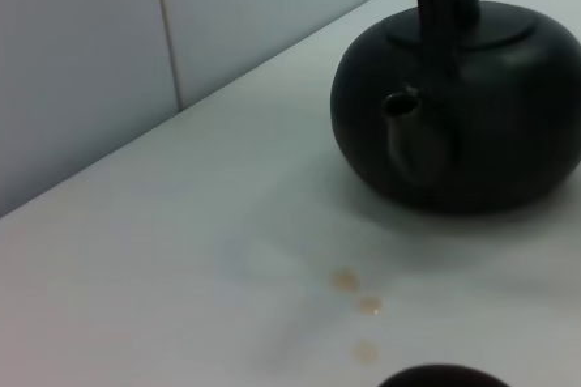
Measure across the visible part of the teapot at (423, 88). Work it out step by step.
Physical size ≈ 11.4 cm
Edges: (343, 155), (522, 7)
Apparent size = √((522 - 343)² + (155 - 7)²) = 232 px
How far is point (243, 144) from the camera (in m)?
0.501
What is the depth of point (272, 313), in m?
0.345
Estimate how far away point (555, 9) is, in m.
0.671
